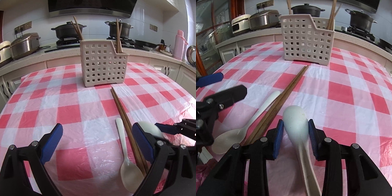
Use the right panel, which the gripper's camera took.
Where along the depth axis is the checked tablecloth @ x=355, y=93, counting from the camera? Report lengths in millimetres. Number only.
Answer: 172
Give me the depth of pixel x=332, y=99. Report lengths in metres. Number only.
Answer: 0.164
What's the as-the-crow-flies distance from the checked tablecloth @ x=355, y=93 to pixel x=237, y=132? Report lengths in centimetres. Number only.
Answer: 23.8
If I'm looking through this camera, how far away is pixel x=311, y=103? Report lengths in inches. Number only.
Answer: 6.2
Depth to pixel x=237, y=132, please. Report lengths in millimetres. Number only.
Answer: 118
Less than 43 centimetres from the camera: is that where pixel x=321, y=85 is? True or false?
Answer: true
